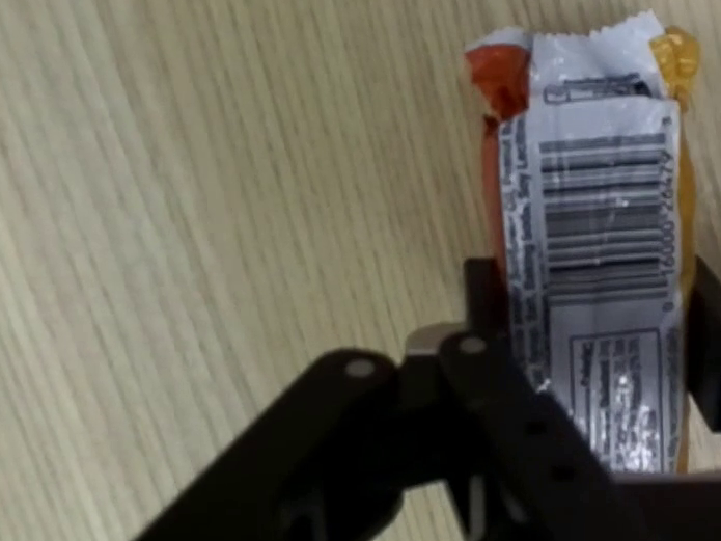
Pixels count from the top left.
The vector from the spot at pixel (x=460, y=207) to the orange-and-white plastic-wrapped bar at (x=606, y=211) has a length of 5 centimetres.
The spot at pixel (x=640, y=118) lies at roughly 13 centimetres from the camera.
The 3D distance between the spot at pixel (x=640, y=118) and the spot at pixel (x=713, y=79) comes to 4 centimetres.
The estimated depth of the orange-and-white plastic-wrapped bar at (x=606, y=211) from the camera is 14 centimetres.
